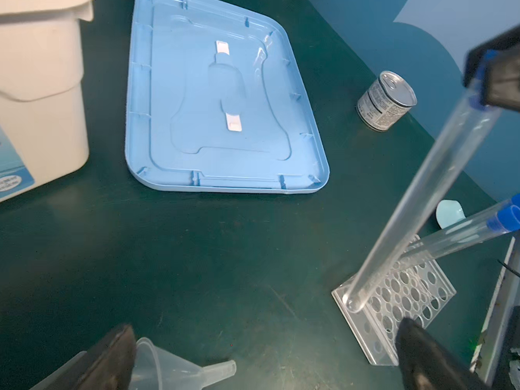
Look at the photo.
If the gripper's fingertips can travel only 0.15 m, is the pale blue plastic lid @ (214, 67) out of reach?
Yes

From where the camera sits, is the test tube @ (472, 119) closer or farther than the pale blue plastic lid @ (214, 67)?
Closer

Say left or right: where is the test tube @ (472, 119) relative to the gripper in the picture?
Right

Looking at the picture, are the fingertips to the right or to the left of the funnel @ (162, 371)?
Right

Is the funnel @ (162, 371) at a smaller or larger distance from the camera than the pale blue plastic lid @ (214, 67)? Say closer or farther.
Closer

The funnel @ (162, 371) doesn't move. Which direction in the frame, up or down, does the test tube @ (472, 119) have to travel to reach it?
Down

